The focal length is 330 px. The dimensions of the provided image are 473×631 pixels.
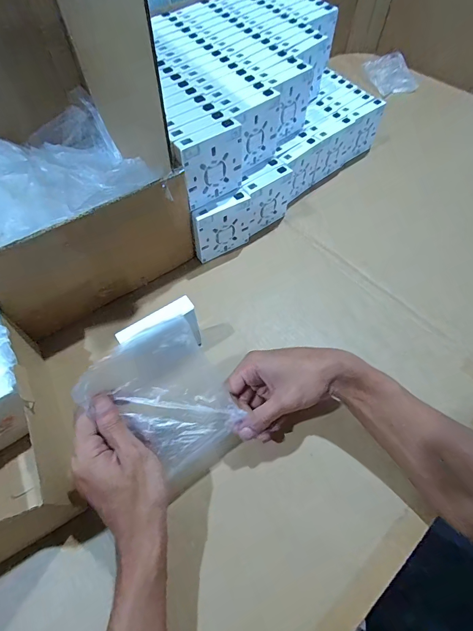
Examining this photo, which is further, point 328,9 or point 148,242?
point 328,9

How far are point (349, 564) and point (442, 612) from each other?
6.46 inches

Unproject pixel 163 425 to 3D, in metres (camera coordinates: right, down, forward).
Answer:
(-0.070, 0.104, 0.312)

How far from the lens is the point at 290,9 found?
567 millimetres

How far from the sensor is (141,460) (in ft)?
0.922

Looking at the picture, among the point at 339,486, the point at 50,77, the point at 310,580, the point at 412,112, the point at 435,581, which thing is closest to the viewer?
the point at 310,580

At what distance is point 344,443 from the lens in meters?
0.379

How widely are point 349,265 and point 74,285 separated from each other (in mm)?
391

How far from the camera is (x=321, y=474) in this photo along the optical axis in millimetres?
354

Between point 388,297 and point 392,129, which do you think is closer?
point 388,297

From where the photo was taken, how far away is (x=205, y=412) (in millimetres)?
324

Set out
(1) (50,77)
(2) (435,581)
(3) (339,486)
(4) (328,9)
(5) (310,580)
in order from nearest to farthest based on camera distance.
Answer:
(5) (310,580), (3) (339,486), (2) (435,581), (1) (50,77), (4) (328,9)

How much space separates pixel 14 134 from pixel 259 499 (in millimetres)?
621

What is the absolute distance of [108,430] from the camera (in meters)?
0.289

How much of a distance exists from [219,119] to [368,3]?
741 millimetres

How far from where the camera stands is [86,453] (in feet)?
0.888

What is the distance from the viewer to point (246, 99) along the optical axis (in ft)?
1.392

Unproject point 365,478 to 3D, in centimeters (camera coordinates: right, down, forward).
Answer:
(13.7, 17.3, 34.9)

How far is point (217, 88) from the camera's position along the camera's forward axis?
0.437 m

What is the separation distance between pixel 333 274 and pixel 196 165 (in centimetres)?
24.8

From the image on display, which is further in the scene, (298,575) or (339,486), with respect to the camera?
(339,486)

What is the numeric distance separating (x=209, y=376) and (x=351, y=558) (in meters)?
0.222

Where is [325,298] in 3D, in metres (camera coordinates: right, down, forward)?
(0.127, -0.024, 0.470)
